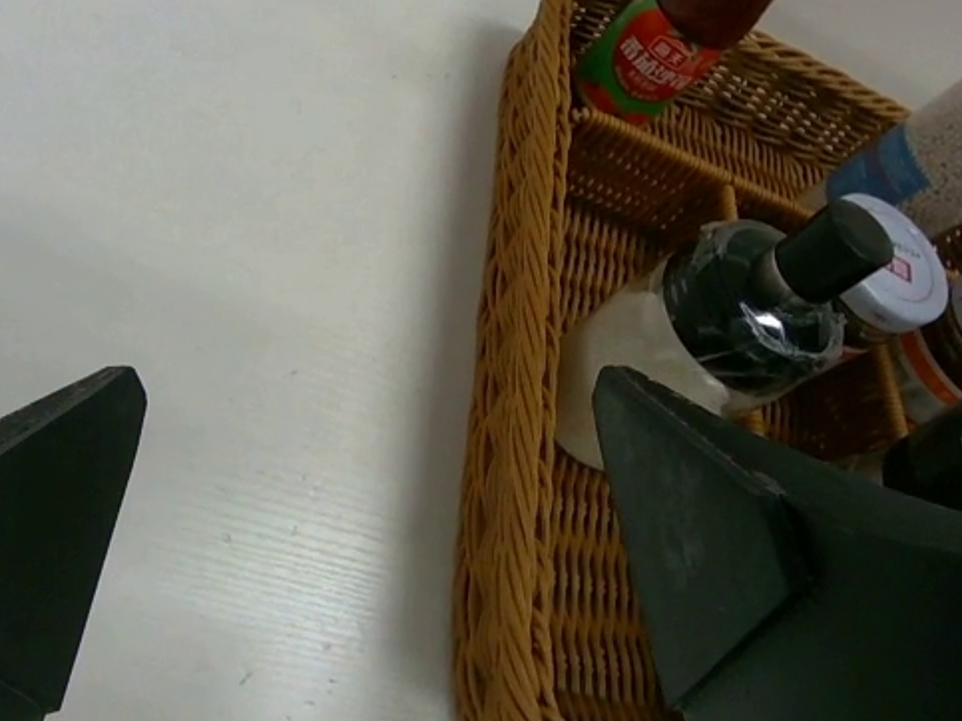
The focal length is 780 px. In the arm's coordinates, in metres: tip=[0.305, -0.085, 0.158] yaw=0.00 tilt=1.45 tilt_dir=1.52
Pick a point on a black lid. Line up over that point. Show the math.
Black lid: at (839, 247)
Going straight down, the gripper lands at: (208, 557)
Error right in the image ≈ 0.147 m
Error up in the image ≈ 0.069 m
Image right, in the arm's axes = (cos(yaw), sin(yaw)) = (cos(0.00), sin(0.00)) = (1.000, 0.000)
Image up, in the arm's axes = (-sin(yaw), cos(yaw)) = (0.000, 1.000)
Move = error right × image right + error up × image up = 0.147 × (1.000, 0.000) + 0.069 × (0.000, 1.000) = (0.147, 0.069) m
Target = tip + move = (0.305, -0.085) + (0.147, 0.069) = (0.452, -0.016) m
Distance to move = √(0.147² + 0.069²) = 0.162 m
Lined up to begin with (within 0.02 m)? 0.162 ≥ 0.02, so no
